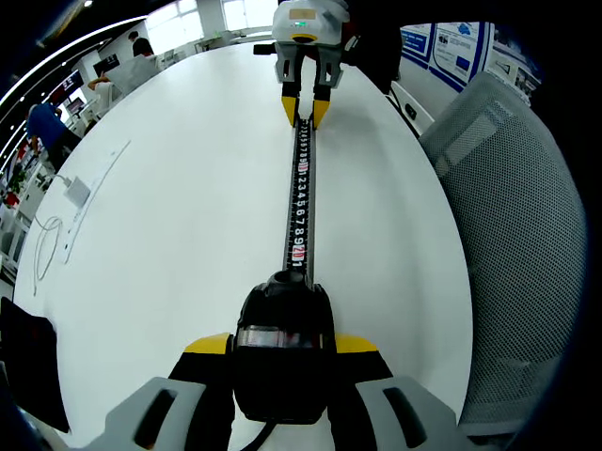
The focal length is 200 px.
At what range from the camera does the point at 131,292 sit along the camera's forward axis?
0.159 metres

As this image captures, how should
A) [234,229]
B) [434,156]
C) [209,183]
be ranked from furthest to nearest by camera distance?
1. [434,156]
2. [209,183]
3. [234,229]

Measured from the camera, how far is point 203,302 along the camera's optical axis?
15.7 centimetres

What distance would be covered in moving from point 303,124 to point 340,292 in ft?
0.754

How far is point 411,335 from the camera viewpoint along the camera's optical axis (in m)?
0.135

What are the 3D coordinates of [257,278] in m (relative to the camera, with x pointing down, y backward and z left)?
(0.034, -0.165, 0.027)

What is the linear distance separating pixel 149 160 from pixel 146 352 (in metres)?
0.289

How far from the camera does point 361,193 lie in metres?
0.202

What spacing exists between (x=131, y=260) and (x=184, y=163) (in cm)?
15.0

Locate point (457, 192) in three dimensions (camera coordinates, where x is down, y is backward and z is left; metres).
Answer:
(-0.070, -0.214, -0.253)

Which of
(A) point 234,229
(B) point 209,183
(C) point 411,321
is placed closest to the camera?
(C) point 411,321

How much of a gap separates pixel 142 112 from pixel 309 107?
51.9cm

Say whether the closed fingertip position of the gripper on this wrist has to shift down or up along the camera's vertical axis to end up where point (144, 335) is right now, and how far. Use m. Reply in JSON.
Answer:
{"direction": "down", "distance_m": 0.036}

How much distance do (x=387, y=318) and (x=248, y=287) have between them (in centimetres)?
12.1

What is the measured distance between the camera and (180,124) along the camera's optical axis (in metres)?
0.299

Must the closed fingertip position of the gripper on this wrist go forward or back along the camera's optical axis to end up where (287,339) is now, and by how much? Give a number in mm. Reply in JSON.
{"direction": "back", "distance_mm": 47}

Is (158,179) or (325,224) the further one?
(158,179)

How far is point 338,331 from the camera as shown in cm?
14.3

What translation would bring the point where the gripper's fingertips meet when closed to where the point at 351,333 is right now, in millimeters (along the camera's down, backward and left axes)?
(17, -26, -46)

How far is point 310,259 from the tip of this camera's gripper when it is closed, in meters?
0.069

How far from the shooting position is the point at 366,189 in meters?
0.204

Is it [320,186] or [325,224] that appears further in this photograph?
[320,186]

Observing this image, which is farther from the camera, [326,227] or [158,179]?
[158,179]

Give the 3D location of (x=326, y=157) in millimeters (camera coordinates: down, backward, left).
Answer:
(-100, -228, -46)

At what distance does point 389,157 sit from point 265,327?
0.849 ft

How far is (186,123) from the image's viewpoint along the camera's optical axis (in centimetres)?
29.7

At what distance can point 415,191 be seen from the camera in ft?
0.667
